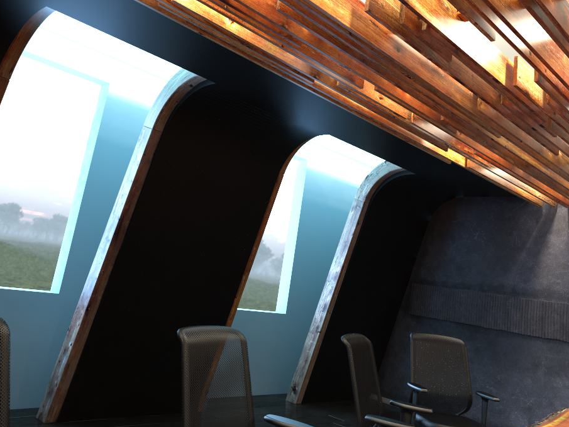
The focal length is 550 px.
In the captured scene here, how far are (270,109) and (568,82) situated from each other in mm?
2620

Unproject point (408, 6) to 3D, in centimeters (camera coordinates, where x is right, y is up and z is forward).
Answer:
(62, 102, 263)

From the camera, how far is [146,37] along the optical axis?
12.6ft

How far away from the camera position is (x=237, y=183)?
18.9ft

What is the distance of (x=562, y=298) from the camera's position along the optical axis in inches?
276

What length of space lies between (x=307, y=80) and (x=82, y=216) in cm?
310

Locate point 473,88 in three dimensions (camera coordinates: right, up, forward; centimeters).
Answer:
(126, 83, 359)

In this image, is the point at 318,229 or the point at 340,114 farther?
the point at 318,229

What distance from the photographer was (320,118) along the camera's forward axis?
5165 millimetres

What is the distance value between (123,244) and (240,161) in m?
1.42

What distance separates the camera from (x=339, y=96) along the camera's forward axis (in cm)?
423

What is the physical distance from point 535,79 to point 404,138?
5.90 feet

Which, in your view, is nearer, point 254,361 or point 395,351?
point 254,361

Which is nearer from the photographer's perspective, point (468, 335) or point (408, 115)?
point (408, 115)

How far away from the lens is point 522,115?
3.99 m

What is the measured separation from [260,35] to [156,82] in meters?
3.39

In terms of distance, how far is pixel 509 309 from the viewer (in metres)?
7.41

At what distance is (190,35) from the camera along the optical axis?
3.68m

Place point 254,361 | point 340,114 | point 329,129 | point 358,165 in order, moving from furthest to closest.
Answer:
point 358,165, point 254,361, point 329,129, point 340,114

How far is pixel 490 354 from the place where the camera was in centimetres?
753

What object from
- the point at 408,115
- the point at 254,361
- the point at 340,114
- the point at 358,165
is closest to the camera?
the point at 408,115

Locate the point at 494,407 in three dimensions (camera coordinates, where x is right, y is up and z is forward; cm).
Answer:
(267, -244, 739)

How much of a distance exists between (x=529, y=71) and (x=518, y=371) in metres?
4.88
